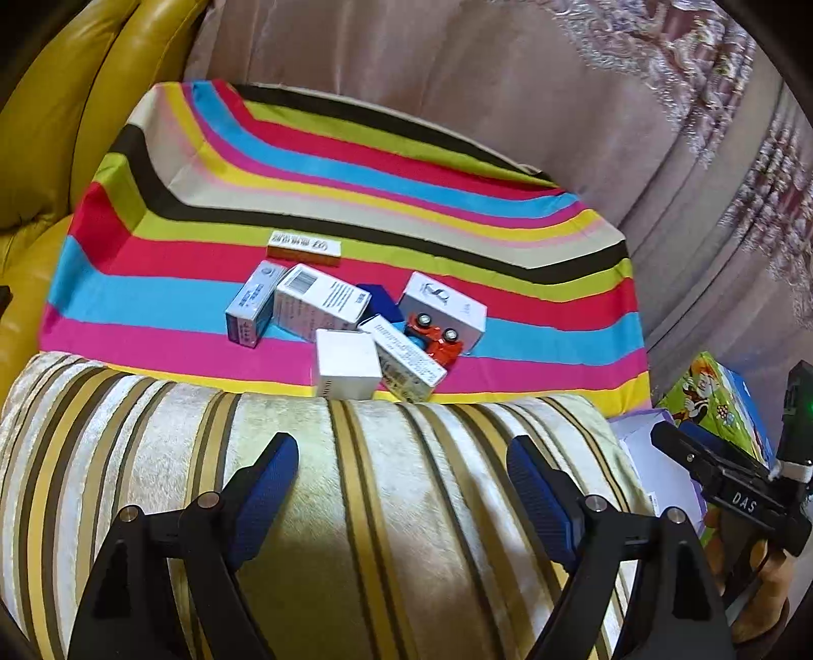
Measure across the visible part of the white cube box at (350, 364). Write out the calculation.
Real size ≈ 4.1 cm
Endpoints: (315, 363), (379, 365)
Size in the image = √((379 − 315)² + (365 − 363)²) = 64 px
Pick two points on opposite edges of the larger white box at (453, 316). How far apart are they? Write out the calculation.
Real size ≈ 8.1 cm
Endpoints: (404, 290), (483, 332)
Size in the image = √((483 − 404)² + (332 − 290)²) = 89 px
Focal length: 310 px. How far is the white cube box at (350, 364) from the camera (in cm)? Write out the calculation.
Depth = focal length × real size / size in the image = 310 × 4.1 / 64 = 19.9 cm
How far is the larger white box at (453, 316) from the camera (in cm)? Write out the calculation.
Depth = focal length × real size / size in the image = 310 × 8.1 / 89 = 28.2 cm
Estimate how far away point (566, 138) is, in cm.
54.8
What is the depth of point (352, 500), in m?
0.12
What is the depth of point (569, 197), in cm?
60.3
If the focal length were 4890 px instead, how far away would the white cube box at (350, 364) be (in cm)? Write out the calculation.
Depth = focal length × real size / size in the image = 4890 × 4.1 / 64 = 313.3 cm
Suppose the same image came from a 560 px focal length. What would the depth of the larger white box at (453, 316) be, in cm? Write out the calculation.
Depth = focal length × real size / size in the image = 560 × 8.1 / 89 = 51.0 cm
